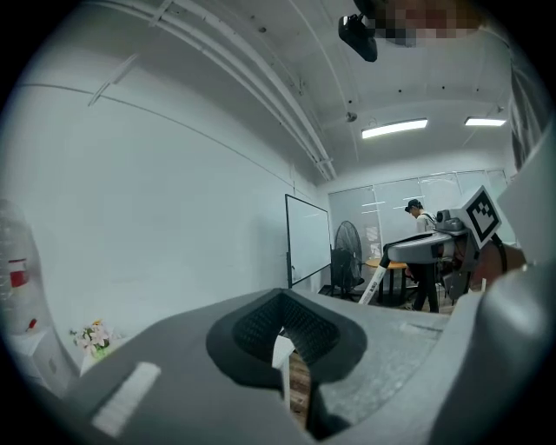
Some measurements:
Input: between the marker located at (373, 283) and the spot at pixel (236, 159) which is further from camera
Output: The spot at pixel (236, 159).
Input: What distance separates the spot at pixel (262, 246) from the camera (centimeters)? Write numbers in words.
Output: One hundred thirty-four centimetres.
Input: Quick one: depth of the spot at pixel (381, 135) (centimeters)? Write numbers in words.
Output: Two hundred thirty-three centimetres.
